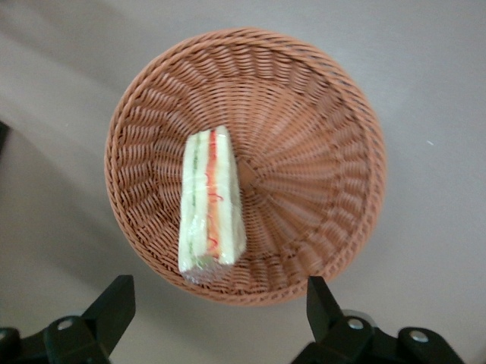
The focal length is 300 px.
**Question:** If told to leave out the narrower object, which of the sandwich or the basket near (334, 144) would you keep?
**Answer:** the basket

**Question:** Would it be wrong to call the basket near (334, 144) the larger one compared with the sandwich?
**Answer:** no

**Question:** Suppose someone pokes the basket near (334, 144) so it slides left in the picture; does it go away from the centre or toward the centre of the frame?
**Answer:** toward the centre

